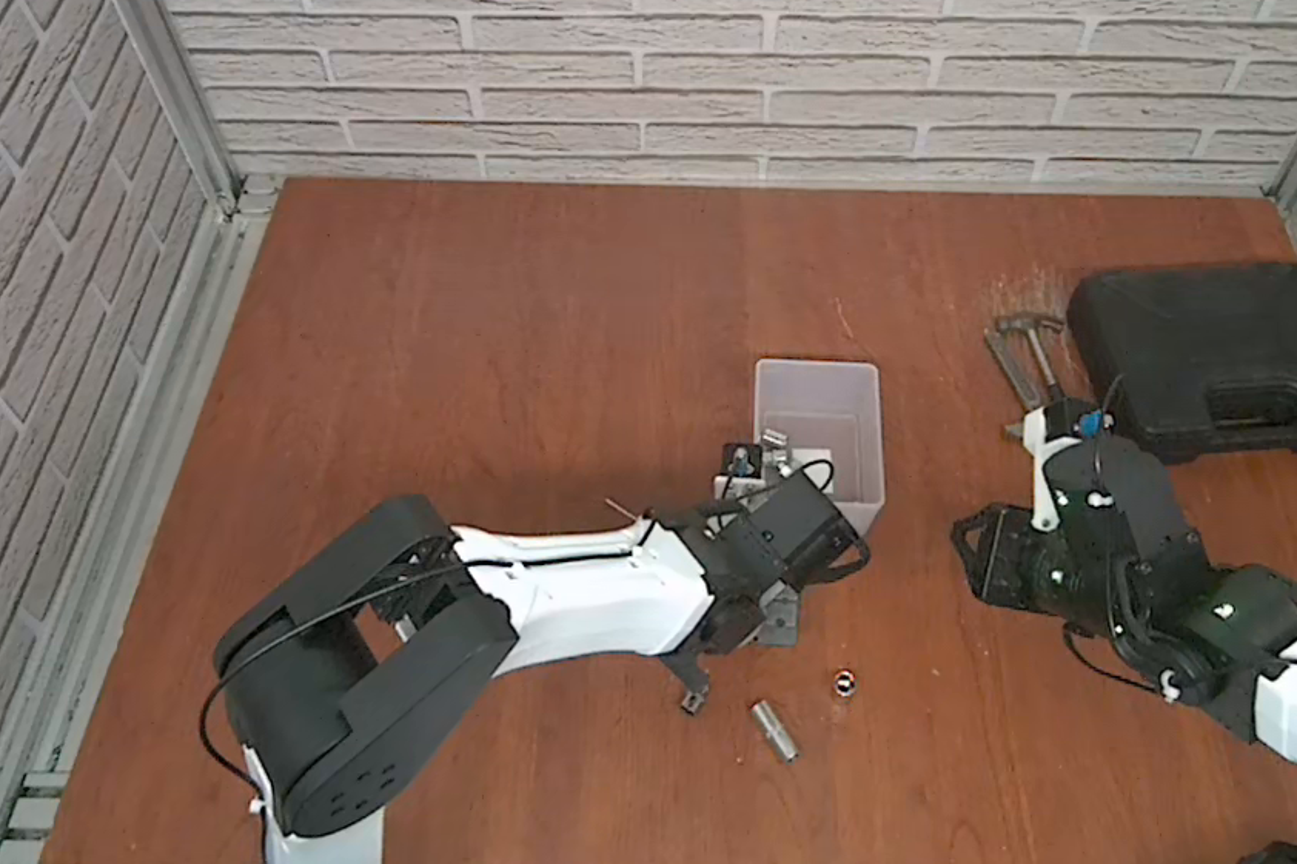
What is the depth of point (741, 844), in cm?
81.3
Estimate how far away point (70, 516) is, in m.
0.985
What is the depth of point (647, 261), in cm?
117.2
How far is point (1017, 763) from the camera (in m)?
0.852
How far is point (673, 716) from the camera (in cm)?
87.1
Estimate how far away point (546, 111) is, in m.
1.194
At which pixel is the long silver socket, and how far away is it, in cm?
(767, 721), 86.0 cm
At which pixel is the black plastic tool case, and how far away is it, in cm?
(1176, 361), 101.4 cm
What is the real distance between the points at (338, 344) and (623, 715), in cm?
46.9
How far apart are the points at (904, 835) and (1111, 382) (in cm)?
43.6
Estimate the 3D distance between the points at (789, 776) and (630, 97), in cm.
67.9
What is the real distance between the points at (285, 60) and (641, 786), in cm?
77.9
